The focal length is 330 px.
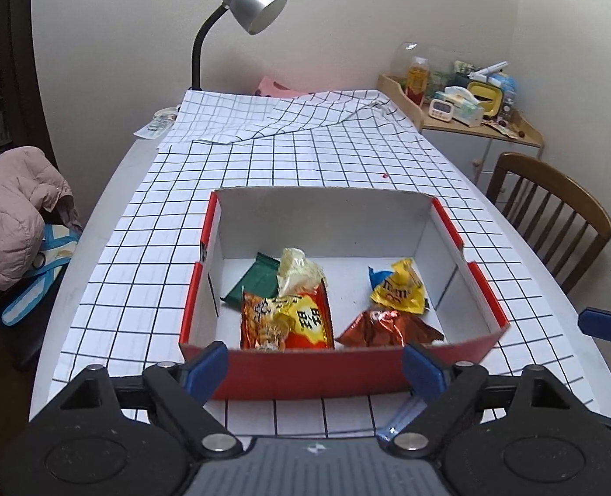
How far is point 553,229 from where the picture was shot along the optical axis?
866 millimetres

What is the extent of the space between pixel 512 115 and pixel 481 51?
0.959ft

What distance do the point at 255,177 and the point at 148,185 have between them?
0.21 meters

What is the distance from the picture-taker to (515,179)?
0.90 meters

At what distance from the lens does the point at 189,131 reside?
2.475 ft

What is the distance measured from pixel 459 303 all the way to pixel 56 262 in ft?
3.33

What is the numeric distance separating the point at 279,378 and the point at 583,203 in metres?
1.00

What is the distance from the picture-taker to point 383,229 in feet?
1.39

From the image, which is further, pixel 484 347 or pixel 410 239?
pixel 410 239

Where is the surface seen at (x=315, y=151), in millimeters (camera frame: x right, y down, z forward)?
(22, -217, 711)

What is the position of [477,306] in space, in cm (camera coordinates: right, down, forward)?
(17.3, 5.7, 29.4)

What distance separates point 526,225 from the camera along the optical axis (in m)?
0.94

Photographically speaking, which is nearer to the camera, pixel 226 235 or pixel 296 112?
pixel 226 235

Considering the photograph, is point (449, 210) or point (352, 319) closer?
point (352, 319)

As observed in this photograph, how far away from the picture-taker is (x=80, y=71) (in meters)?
0.80

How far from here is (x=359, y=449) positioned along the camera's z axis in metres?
0.06

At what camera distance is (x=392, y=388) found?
0.29 metres

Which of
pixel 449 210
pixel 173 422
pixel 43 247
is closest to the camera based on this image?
pixel 173 422

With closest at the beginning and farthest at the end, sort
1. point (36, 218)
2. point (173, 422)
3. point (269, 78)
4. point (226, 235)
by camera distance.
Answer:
point (173, 422) → point (226, 235) → point (36, 218) → point (269, 78)

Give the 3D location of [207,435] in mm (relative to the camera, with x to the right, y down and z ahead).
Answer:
(-22, 40, 60)

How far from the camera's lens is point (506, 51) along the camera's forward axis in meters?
1.00

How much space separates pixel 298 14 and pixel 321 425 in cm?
111.5

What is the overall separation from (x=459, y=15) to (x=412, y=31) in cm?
22.6
